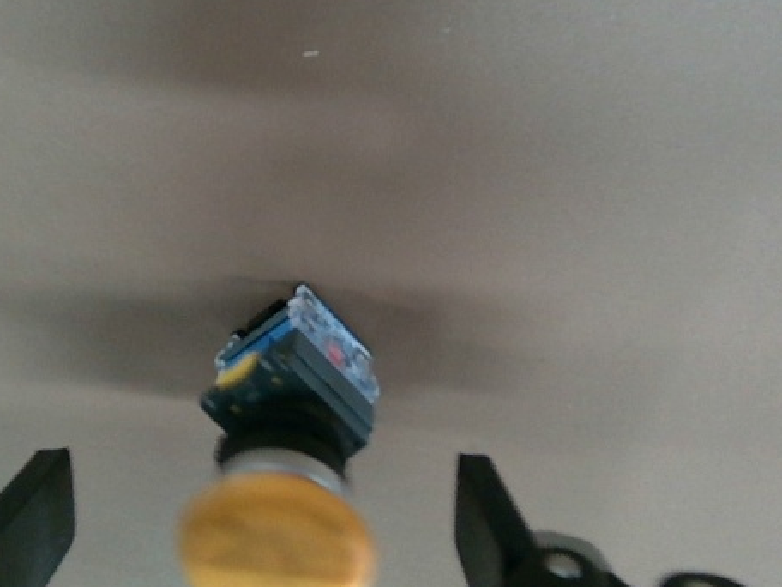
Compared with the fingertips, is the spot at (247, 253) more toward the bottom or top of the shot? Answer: The spot at (247, 253) is nearer the top of the shot than the fingertips.
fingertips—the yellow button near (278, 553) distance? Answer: 3.8 centimetres, roughly.
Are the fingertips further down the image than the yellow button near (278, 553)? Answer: No.
